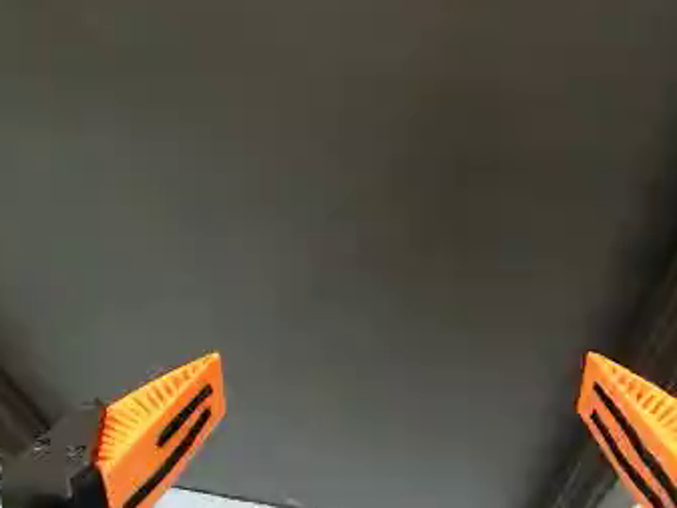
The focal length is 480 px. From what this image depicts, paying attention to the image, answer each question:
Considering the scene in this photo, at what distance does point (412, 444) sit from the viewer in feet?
2.143

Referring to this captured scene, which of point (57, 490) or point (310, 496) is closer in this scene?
point (57, 490)

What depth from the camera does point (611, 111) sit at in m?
0.330

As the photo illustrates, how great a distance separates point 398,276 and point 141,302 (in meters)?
0.316

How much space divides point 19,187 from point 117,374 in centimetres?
29.4

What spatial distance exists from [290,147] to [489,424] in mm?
420

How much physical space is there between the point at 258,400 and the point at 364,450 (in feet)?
0.563

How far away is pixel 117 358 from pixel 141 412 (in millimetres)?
589

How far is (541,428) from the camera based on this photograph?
0.570 metres

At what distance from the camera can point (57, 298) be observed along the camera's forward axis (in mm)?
626

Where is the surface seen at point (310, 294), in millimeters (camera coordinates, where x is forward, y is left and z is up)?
(519, 29, -44)

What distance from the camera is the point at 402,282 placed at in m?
0.478

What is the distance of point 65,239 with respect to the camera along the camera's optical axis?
557 mm

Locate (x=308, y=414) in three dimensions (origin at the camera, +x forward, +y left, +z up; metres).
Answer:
(0.664, 0.040, -0.222)

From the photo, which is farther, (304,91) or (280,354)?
(280,354)

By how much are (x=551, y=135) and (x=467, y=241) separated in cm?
12.1

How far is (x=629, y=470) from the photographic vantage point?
0.454 feet

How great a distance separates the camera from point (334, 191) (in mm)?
431

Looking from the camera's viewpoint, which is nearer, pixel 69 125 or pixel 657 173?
pixel 657 173

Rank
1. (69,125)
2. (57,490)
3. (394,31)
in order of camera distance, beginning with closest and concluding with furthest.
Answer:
(57,490)
(394,31)
(69,125)

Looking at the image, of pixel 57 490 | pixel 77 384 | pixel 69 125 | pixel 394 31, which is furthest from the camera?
pixel 77 384

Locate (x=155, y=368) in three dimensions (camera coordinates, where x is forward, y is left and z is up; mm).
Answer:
(670, 243, -155)

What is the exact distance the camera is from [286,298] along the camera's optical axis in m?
0.531
